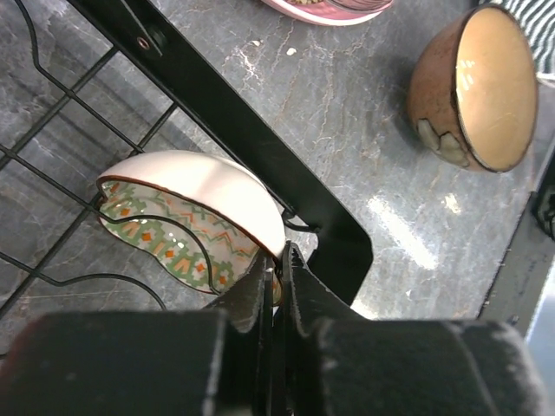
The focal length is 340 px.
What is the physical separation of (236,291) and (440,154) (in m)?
0.241

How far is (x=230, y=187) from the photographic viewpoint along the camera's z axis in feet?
0.423

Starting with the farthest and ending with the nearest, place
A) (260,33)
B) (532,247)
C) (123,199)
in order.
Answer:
(532,247), (260,33), (123,199)

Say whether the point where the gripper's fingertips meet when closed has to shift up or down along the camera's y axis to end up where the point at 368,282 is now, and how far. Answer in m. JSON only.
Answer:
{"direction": "down", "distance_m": 0.044}

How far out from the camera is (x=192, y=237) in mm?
178

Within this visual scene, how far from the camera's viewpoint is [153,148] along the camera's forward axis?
7.60 inches

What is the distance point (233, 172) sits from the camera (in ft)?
0.447

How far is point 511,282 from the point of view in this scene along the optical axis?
1.381 ft

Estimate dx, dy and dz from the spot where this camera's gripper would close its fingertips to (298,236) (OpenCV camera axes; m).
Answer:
(0.014, 0.001, 0.099)

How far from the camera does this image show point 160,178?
12.2 centimetres

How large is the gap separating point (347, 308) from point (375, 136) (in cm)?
23.0

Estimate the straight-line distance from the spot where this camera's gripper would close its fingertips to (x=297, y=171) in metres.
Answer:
0.044

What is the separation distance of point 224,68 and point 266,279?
15.8 cm

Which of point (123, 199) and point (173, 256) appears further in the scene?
point (173, 256)

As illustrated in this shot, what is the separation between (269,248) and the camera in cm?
12.6

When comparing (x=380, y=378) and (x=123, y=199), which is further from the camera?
(x=123, y=199)

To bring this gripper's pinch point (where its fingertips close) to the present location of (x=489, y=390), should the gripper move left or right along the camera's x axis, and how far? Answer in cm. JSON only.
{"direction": "right", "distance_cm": 2.0}

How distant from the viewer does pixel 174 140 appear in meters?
0.199

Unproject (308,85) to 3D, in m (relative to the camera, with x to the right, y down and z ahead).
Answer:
(0.019, -0.090, 0.247)

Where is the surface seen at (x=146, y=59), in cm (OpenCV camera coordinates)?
(-6.1, -6.7, 15.2)

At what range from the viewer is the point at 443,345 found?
3.2 centimetres

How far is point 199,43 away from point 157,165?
4.46 inches

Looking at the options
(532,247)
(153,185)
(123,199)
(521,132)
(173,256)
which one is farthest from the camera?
(532,247)

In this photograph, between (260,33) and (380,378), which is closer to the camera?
(380,378)

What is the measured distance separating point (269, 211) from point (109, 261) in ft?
0.341

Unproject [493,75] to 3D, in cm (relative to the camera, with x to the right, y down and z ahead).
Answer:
(19.1, -12.1, 30.4)

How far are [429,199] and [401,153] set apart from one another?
0.059 meters
